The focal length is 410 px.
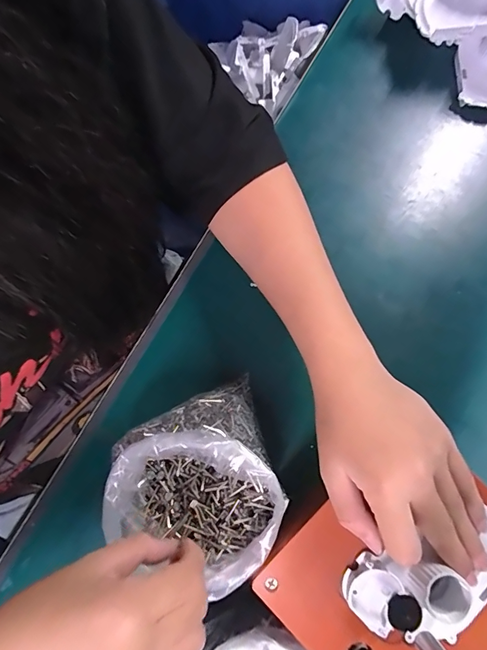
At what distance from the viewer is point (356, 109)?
38.4cm

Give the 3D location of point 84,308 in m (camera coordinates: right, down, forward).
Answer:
(-0.095, -0.010, 0.243)

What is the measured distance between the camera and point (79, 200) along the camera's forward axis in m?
0.21

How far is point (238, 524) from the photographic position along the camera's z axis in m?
0.28

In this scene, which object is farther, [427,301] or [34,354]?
[427,301]

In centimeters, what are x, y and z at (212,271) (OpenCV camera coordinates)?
(-2.8, -4.8, 36.4)

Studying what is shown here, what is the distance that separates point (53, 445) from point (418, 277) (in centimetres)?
35.5

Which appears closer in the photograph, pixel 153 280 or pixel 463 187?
pixel 153 280

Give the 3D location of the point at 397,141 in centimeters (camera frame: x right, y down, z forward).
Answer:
(14.3, -17.0, 38.0)

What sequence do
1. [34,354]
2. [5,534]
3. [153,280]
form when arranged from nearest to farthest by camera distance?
[34,354]
[153,280]
[5,534]

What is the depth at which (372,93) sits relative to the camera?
390mm

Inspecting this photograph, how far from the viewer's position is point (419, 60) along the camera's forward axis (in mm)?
396

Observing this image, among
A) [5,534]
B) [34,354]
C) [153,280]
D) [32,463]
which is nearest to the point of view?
[34,354]

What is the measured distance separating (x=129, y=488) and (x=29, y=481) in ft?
0.52

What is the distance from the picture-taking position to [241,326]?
357mm

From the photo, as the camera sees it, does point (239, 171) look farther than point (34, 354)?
Yes

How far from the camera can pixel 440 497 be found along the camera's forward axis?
0.24 m

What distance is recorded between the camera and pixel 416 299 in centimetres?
36.3

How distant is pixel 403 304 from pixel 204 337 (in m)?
0.18

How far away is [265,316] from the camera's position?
1.176 ft

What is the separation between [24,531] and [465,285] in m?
0.42

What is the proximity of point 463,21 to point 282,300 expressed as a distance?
11.84 inches

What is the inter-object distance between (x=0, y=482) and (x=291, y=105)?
16.64 inches
